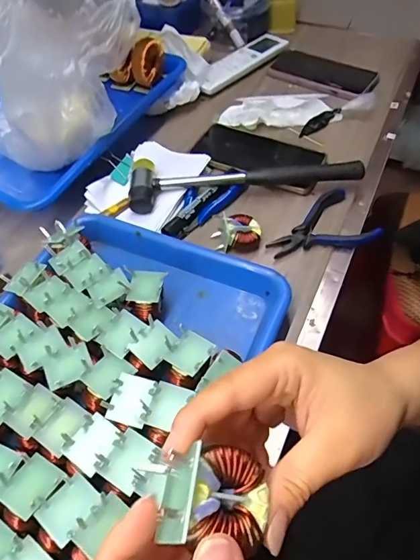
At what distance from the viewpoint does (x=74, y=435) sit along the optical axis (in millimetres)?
291

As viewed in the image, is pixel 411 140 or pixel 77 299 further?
pixel 411 140

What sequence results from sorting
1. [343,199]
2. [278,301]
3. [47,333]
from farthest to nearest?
[343,199]
[278,301]
[47,333]

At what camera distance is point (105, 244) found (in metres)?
0.44

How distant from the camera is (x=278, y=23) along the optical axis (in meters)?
0.72

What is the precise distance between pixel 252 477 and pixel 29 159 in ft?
1.34

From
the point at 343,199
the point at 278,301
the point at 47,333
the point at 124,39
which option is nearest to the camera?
the point at 47,333

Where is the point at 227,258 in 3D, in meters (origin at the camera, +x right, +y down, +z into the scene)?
(0.017, -0.021, 0.397)

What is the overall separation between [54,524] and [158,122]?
497 mm

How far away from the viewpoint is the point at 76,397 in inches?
12.22

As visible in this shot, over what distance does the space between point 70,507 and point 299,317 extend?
246 mm

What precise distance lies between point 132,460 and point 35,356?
0.12 meters

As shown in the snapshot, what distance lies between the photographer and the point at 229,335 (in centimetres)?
37.9

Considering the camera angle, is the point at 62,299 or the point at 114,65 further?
the point at 114,65

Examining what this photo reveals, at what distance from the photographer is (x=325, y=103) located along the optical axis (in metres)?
0.57

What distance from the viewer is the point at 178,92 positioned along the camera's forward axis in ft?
1.82

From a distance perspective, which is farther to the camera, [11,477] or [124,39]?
[124,39]

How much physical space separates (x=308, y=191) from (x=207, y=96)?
245 mm

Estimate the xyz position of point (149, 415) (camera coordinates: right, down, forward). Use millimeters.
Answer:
(-44, 99, 297)

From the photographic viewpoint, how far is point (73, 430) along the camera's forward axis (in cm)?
29.4

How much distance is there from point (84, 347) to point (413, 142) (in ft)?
4.60

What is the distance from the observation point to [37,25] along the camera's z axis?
14.49 inches

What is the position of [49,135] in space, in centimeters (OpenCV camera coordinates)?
(-16.5, -14.8, 41.6)
